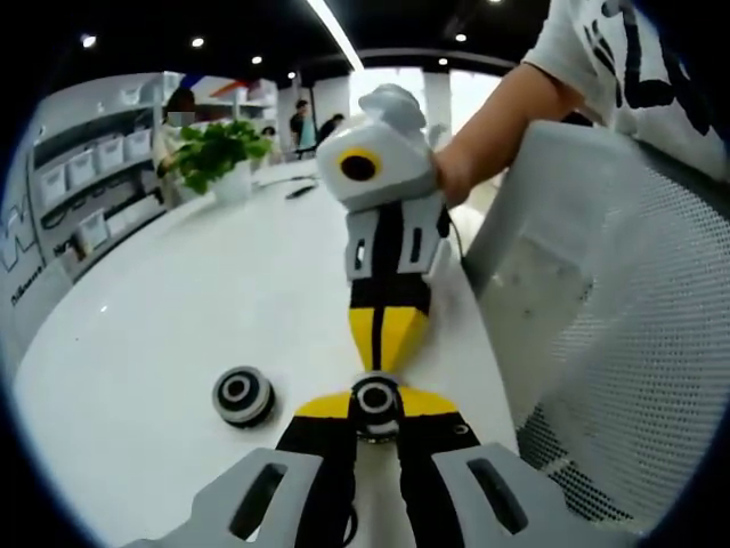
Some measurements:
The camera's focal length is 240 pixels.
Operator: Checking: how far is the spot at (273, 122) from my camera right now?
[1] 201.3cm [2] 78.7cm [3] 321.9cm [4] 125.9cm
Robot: 3
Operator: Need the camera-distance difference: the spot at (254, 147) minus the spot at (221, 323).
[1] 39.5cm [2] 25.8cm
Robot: 1
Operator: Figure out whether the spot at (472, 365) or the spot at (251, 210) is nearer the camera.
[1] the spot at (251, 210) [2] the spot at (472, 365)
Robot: 2
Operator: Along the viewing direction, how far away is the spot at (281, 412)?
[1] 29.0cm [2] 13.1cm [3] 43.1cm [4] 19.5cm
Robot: 2
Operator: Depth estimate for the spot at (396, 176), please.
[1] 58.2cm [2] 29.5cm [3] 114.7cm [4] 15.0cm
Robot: 4
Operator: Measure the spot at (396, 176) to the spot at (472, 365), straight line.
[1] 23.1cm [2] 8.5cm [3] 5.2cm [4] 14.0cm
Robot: 4
